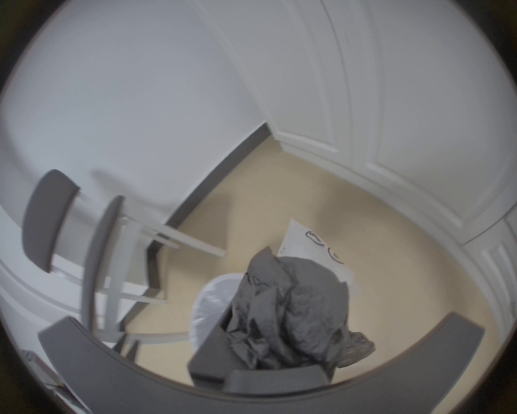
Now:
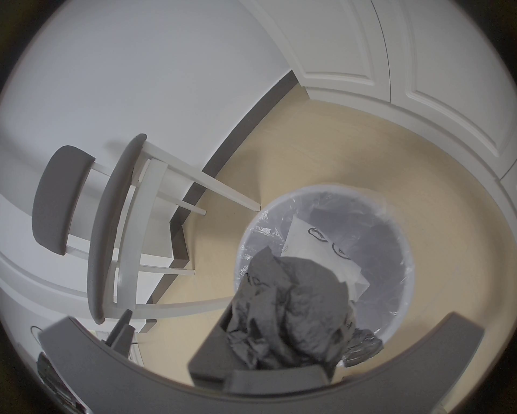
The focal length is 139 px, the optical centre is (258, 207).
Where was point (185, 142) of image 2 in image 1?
[164, 181]
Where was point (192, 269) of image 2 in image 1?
[164, 299]
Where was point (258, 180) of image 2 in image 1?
[226, 227]
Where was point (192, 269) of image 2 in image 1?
[164, 298]
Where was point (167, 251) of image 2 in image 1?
[142, 279]
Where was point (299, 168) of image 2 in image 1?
[262, 221]
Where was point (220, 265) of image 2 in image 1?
[189, 300]
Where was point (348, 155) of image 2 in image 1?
[305, 214]
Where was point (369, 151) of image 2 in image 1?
[324, 212]
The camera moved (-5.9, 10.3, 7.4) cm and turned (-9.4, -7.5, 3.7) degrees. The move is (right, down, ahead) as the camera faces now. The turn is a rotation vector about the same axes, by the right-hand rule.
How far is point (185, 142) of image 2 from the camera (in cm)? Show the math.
Same point in image 1: (164, 181)
Lens distortion: too large to triangulate
Estimated depth ≈ 60.4 cm
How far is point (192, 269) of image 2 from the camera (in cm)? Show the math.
Same point in image 1: (164, 298)
Lens distortion: too large to triangulate
Estimated depth ≈ 65.7 cm
